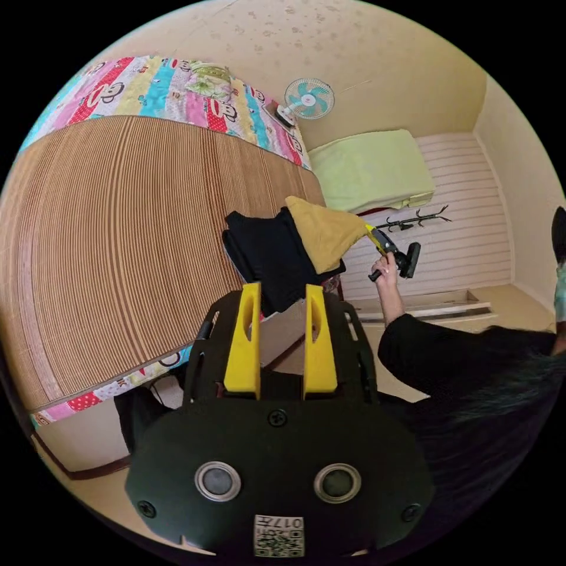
If you measured straight from the surface at (203, 162) to the surface at (417, 174) with a ruler, what would you get, in m? Answer in JSON.
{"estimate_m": 2.671}

Please compute the straight-line distance between the surface at (173, 306) and the surface at (160, 306). In m, please. Answer in JSON.
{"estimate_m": 0.041}

The surface at (160, 306) is how far from the camera, in m? Answer in JSON.
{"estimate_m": 0.404}

Work out how far the surface at (395, 180) is from the surface at (152, 243). In m, please. Answer in JSON.
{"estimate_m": 2.806}

How far from the camera would you say the surface at (417, 174) is, in m? Answer in JSON.
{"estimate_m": 1.572}

Estimate how far from the lens the surface at (173, 306) is. In m, please. Answer in JSON.
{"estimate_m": 0.436}

For this image, determine the depth of the surface at (203, 162). In m, please. Answer in JSON.
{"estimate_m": 0.531}

